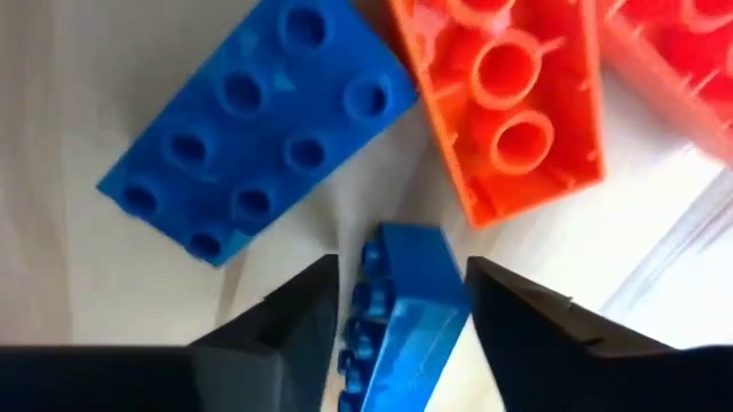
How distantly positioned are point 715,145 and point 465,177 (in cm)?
5.7

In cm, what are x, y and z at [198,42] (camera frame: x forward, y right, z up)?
(7.9, -3.6, 3.5)

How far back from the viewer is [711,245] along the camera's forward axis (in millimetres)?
126

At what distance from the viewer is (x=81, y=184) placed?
9.3 centimetres

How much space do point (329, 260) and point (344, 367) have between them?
3.5 centimetres

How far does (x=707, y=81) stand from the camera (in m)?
0.071

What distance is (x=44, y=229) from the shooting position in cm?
9.9

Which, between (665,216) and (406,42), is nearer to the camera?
(406,42)

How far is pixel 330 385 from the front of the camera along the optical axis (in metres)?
0.144

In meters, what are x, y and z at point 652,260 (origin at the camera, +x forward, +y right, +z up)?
(0.127, 0.097, -0.018)

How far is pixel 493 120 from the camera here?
71mm

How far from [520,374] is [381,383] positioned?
3.5 centimetres

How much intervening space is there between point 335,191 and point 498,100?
4.9 cm

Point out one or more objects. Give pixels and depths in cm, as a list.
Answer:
- flat blue eight-stud brick (258, 126): 6.6 cm
- red brick (676, 57): 7.0 cm
- orange brick (503, 103): 6.9 cm
- small blue brick (400, 309): 8.3 cm

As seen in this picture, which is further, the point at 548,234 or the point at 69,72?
the point at 548,234

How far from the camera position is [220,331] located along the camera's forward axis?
0.210ft

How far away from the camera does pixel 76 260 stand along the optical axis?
105mm

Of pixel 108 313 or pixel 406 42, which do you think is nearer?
pixel 406 42
